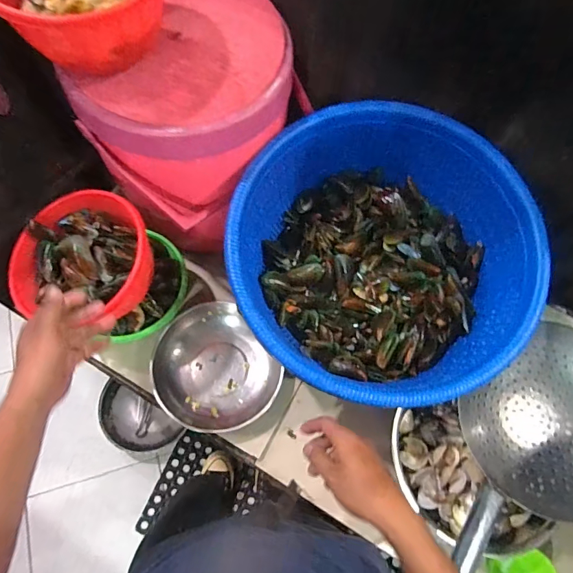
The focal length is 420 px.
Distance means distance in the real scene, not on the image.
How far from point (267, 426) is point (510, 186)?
2.014 ft

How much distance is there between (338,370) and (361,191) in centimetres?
35.4

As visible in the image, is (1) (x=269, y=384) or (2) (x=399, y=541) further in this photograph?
(1) (x=269, y=384)

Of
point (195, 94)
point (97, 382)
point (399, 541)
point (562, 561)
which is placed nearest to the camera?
point (399, 541)

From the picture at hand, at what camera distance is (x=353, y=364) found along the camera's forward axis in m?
0.705

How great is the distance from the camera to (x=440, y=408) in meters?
0.760

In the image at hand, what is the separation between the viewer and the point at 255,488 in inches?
52.51

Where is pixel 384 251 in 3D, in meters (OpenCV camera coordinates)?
(0.187, -0.066, 0.796)

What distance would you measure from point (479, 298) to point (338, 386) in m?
0.349

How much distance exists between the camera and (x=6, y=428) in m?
0.404

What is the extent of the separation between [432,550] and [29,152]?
0.848m

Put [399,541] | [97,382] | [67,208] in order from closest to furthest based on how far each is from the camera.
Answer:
[399,541], [67,208], [97,382]

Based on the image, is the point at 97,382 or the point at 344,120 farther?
the point at 97,382

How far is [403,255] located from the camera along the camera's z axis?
2.593 feet

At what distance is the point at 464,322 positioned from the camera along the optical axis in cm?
73.1

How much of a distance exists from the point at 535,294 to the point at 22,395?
68.2cm

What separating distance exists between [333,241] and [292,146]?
0.650ft

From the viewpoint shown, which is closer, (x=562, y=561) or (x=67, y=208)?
(x=67, y=208)

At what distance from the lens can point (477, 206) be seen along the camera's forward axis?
76.0 centimetres

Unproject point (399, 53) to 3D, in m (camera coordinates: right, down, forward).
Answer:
(0.200, -0.410, 0.735)

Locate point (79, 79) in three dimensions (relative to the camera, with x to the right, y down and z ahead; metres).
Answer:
(-0.282, -0.283, 0.574)

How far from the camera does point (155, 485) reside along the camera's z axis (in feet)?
4.434

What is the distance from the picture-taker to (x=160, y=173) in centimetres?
66.5
